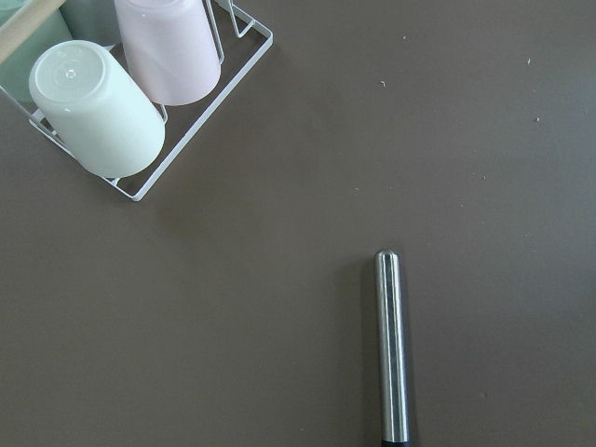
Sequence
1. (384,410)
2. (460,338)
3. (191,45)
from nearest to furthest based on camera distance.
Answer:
(191,45) < (384,410) < (460,338)

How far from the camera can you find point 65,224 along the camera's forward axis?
0.42m

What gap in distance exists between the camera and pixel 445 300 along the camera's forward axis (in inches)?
17.08

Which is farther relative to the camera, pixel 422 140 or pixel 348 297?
pixel 422 140

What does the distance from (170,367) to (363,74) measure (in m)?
0.36

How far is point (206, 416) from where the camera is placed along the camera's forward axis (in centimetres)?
39.6

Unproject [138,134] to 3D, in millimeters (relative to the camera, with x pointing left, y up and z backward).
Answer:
(119, 68, -322)

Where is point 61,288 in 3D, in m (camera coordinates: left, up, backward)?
(0.223, -0.059, -0.408)

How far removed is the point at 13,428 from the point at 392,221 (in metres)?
0.40

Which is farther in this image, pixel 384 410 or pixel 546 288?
pixel 546 288

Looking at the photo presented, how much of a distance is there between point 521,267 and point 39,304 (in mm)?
475

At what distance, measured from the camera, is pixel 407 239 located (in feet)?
1.45

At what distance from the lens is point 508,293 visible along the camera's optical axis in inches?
17.32

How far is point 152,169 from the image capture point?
17.11 inches

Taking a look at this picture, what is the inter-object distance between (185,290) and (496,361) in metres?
0.31

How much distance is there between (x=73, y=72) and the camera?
0.28 metres

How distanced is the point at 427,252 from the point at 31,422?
0.40m

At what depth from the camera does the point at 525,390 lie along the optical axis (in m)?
0.42

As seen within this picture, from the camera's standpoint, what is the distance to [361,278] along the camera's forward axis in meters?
0.43

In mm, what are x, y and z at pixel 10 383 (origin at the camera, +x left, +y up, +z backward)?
(259, -142, -388)

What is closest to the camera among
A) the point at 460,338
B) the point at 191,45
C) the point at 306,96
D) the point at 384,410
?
the point at 191,45

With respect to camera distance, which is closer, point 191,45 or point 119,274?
point 191,45

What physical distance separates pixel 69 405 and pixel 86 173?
0.22 m
